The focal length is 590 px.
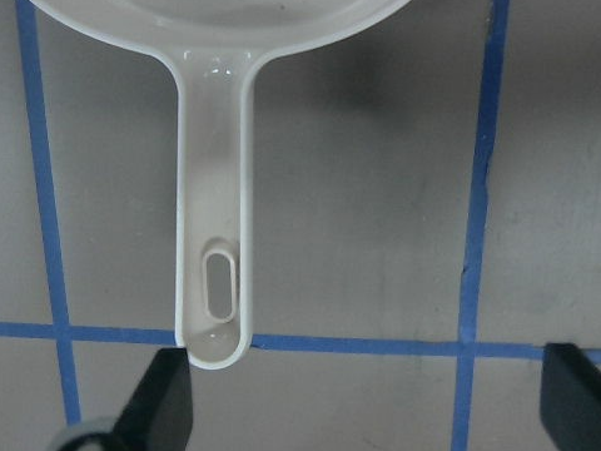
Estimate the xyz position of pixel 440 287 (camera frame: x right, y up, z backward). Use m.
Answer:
(0.079, -0.035, -0.330)

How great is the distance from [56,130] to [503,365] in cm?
28.5

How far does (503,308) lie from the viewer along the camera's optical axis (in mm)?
331

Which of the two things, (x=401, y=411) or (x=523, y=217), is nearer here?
(x=523, y=217)

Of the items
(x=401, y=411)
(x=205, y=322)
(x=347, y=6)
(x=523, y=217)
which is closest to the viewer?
(x=205, y=322)

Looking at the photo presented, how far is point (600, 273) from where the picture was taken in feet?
1.048

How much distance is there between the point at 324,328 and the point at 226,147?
0.141m

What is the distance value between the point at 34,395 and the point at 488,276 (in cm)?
28.6

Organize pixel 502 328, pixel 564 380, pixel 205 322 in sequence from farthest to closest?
1. pixel 502 328
2. pixel 205 322
3. pixel 564 380

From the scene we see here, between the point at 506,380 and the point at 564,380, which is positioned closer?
the point at 564,380

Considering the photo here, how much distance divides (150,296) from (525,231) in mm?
215

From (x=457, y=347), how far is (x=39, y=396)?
0.849 ft

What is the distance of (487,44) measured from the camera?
289 mm

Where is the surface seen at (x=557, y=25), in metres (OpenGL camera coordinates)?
(0.128, 0.099, -0.283)

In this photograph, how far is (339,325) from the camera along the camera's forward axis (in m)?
0.342

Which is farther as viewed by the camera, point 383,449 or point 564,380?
point 383,449

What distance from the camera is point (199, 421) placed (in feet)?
1.213

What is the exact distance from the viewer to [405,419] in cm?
35.8

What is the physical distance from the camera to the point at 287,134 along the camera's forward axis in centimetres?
31.1

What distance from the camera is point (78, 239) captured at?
340 millimetres

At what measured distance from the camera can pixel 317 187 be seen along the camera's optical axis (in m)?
0.318

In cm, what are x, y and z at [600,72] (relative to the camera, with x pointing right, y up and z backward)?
(15.1, 7.8, -28.8)

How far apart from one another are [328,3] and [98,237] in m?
0.181
